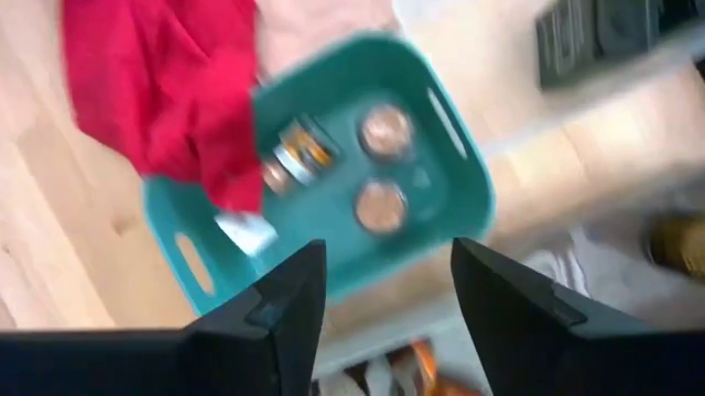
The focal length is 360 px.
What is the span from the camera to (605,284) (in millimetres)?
275

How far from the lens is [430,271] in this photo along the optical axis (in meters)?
0.295

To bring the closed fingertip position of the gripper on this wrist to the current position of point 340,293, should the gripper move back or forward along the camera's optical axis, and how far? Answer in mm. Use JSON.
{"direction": "forward", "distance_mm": 142}

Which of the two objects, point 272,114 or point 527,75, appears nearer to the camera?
point 272,114

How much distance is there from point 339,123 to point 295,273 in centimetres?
22.5

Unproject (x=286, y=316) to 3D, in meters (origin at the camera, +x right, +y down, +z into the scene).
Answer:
(-0.012, 0.022, 0.066)

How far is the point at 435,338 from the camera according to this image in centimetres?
29.0

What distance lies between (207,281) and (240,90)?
0.492 feet

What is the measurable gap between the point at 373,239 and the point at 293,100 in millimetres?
125

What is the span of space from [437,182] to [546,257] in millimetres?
104

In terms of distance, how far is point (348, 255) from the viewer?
29.7 cm

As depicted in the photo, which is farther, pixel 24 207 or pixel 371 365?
pixel 24 207

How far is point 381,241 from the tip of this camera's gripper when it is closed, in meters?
0.183

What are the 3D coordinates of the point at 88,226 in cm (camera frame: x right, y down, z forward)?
(-24.5, 2.6, 33.2)

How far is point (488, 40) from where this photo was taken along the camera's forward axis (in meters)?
0.277

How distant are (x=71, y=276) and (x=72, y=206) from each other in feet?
0.221

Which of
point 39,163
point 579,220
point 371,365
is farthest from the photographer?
point 39,163

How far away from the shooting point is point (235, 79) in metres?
0.229

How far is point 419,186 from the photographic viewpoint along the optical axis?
28.7 cm

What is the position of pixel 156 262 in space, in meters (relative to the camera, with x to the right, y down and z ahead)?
(-0.176, 0.059, 0.325)

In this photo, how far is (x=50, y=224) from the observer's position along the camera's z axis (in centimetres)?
33.7

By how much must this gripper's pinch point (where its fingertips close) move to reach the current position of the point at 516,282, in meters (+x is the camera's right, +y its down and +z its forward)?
(0.025, 0.000, -0.033)

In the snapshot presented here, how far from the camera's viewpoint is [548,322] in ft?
0.206

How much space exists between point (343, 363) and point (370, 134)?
14.5cm

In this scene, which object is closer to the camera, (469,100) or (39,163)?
(469,100)

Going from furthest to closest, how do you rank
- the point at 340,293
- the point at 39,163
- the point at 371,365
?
the point at 39,163 → the point at 340,293 → the point at 371,365

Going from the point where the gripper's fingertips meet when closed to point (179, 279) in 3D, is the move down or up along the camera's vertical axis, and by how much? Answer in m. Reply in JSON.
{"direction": "down", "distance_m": 0.036}
